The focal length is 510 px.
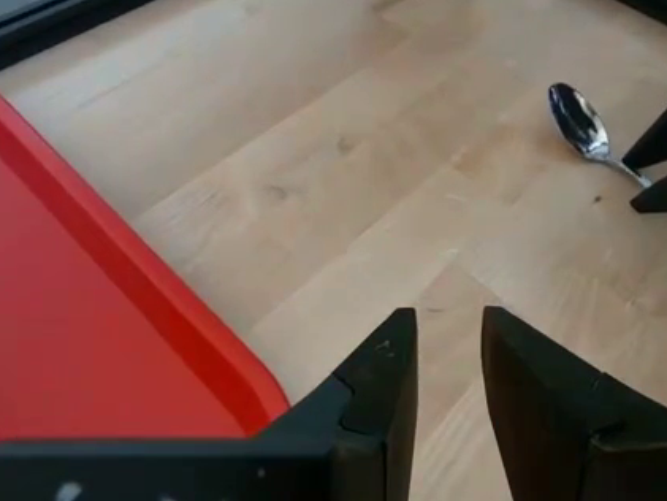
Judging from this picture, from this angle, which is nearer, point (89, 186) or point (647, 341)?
point (647, 341)

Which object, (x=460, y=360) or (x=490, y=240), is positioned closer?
(x=460, y=360)

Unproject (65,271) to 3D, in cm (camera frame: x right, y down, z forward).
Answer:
(-13.2, 1.1, 27.5)

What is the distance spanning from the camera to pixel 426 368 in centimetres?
23.9

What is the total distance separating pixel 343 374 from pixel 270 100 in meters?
0.290

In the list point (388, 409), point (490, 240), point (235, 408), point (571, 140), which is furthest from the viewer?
point (571, 140)

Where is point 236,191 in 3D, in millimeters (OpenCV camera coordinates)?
(-54, -34, 301)

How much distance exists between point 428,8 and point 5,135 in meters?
0.290

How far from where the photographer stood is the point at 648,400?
6.2 cm

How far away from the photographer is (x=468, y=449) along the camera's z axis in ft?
0.719

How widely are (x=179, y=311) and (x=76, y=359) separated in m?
0.055

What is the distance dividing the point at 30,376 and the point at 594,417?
0.831 ft

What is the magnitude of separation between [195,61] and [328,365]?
0.235 metres

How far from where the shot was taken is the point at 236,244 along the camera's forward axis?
0.925 ft

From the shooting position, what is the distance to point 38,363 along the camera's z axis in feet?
0.821

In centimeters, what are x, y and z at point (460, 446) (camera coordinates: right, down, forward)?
(5.6, 8.6, 22.0)

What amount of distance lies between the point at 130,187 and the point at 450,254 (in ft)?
0.601

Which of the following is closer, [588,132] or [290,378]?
[290,378]

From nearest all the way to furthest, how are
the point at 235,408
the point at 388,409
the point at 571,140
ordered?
the point at 388,409
the point at 235,408
the point at 571,140

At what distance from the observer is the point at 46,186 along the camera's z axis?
0.291 m

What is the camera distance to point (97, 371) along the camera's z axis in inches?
9.70

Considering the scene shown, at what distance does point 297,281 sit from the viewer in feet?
0.880

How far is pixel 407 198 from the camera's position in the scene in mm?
293
